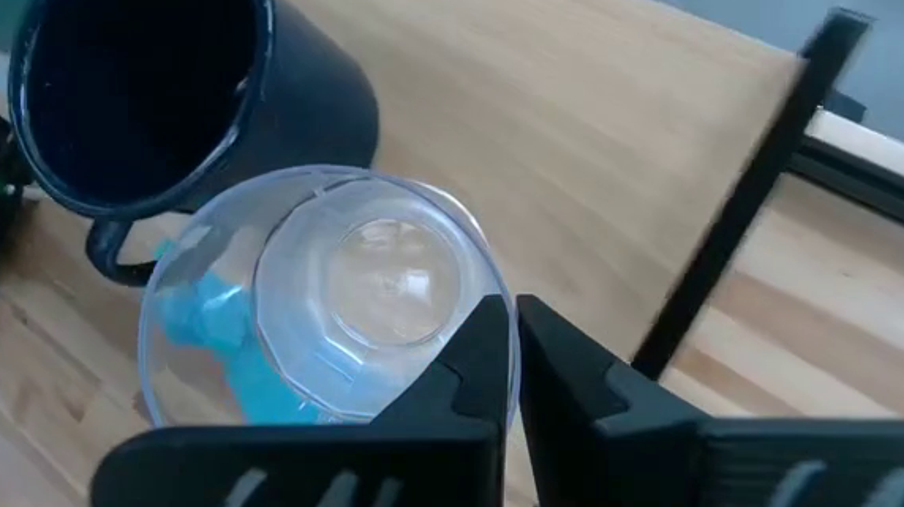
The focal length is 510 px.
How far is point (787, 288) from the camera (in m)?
0.321
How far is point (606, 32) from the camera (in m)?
0.208
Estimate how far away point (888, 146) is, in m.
0.301
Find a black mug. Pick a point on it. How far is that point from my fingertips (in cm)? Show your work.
Where the fingertips would meet: at (516, 317), depth ≈ 10.9 cm
Black mug: at (184, 92), depth ≈ 21.5 cm
Forward = object depth − fingertip depth = 21.5 − 10.9 = 10.6 cm
Right of the fingertips ≈ -13.0 cm
Down from the fingertips ≈ -7.7 cm
Total distance = √(forward² + right² + down²) = √(10.6² + (-13.0)² + (-7.7)²) = 18.5 cm
